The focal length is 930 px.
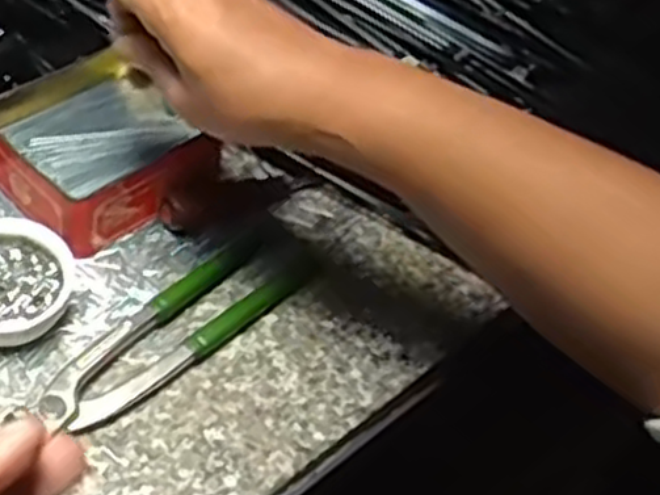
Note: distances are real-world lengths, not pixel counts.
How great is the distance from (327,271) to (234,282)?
55 millimetres

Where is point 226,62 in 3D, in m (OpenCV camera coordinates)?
(-0.045, -0.081, 0.406)

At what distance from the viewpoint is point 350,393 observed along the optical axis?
0.49 m

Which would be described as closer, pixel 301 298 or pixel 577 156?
pixel 577 156

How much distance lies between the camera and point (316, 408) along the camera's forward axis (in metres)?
0.48

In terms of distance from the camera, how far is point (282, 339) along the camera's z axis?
50.6 cm

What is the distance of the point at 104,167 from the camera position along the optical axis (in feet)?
1.75

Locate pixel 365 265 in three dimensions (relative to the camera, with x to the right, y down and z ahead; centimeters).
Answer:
(1.7, 1.0, 55.5)

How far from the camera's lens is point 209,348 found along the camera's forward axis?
48.5 cm

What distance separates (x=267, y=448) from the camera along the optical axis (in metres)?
0.46

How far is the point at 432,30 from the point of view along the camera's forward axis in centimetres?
60.2

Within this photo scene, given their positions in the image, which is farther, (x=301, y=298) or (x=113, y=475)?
(x=301, y=298)

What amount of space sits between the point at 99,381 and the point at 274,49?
0.613ft

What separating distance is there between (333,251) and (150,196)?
0.11m

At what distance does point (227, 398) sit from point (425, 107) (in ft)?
0.58

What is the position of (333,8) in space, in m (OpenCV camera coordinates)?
(0.001, -0.153, 0.609)

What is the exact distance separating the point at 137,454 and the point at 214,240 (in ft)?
0.47

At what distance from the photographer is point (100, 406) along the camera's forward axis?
451 millimetres

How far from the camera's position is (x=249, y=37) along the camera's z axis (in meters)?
0.41

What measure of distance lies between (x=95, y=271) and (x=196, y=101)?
0.442 feet
